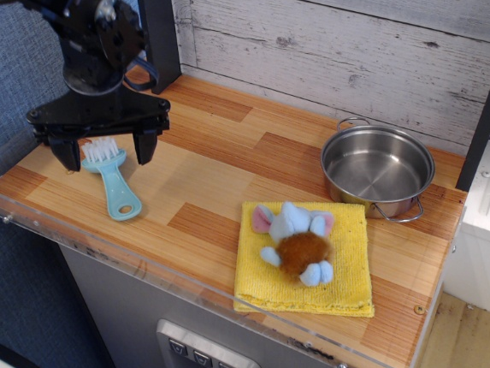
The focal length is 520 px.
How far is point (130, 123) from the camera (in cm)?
41.0
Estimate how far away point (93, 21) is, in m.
0.29
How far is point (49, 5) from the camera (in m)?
0.26
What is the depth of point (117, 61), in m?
0.33
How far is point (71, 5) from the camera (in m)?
0.27
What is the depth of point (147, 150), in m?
0.43
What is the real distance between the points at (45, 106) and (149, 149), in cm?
8.4
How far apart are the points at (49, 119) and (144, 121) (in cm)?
6.9
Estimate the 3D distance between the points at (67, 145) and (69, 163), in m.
0.03
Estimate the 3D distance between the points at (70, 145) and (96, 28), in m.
0.13
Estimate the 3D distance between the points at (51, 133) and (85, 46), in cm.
10.0
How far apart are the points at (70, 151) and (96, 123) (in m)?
0.04
